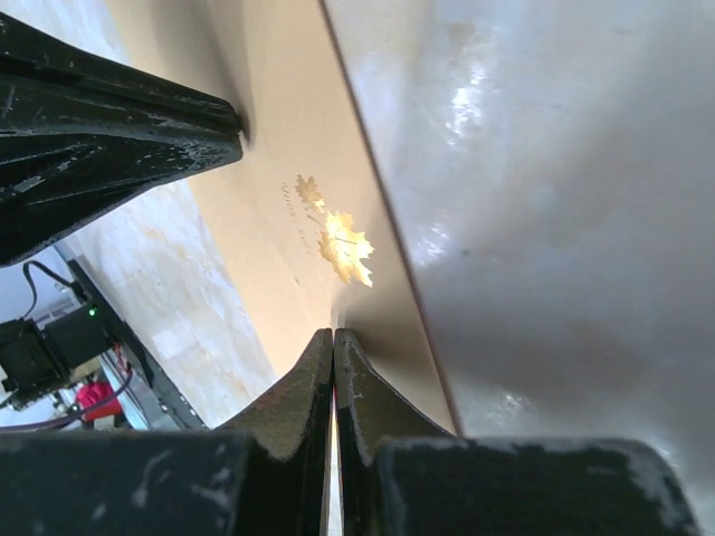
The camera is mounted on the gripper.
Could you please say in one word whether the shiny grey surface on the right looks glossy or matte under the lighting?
Glossy
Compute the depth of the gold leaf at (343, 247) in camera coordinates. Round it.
The depth is 0.13 m.
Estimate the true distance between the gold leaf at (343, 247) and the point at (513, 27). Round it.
Best guess: 0.07 m.
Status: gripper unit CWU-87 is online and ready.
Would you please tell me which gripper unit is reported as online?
The gripper unit reported as online is CWU-87.
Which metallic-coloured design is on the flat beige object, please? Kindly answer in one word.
Leaves
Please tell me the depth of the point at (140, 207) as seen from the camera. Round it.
It's about 0.27 m away.
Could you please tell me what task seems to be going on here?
Handling a flat beige object
